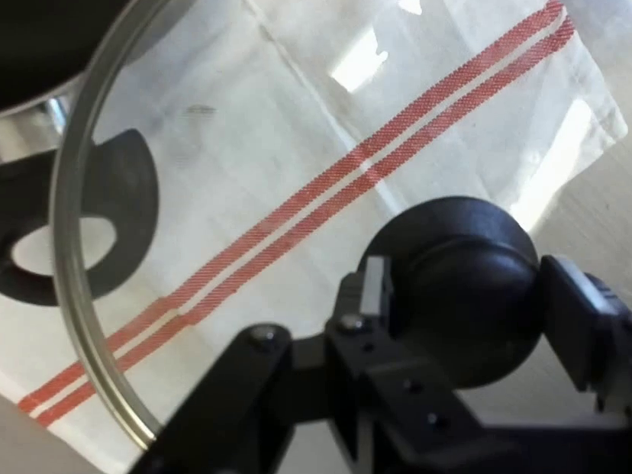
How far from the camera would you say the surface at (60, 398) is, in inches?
The camera is 15.2 in from the surface at (60, 398).
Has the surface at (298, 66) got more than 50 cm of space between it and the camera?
No.
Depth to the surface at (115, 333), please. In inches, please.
Depth: 14.1 in.
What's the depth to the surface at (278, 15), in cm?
It's 29.0 cm away.
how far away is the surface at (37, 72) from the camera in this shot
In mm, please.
I'd say 296 mm.
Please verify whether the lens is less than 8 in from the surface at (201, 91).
No.
